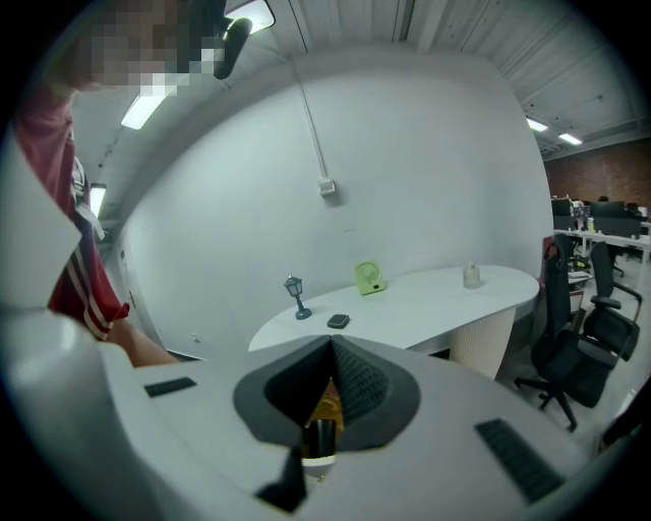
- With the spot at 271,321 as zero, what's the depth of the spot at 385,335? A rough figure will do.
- Around -11 inches.
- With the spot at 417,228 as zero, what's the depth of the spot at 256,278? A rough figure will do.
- Around 8 inches.
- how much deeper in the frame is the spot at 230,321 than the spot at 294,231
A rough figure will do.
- Around 9 inches.
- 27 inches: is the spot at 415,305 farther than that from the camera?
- No.
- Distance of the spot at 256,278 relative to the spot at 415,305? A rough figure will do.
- Around 38 inches.
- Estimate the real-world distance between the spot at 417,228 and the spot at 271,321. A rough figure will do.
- Around 37 inches.
